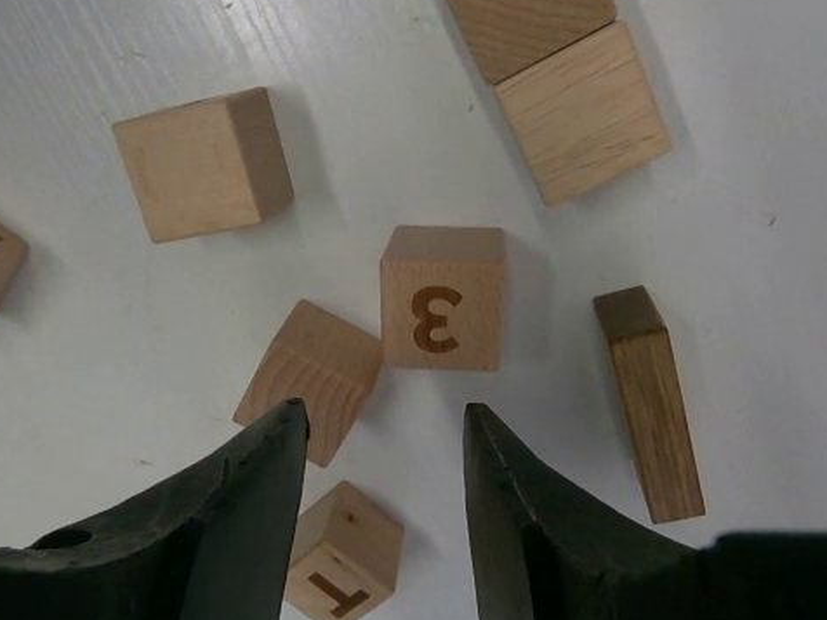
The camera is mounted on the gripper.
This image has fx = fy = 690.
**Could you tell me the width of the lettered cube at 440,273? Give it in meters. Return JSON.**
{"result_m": 0.030}

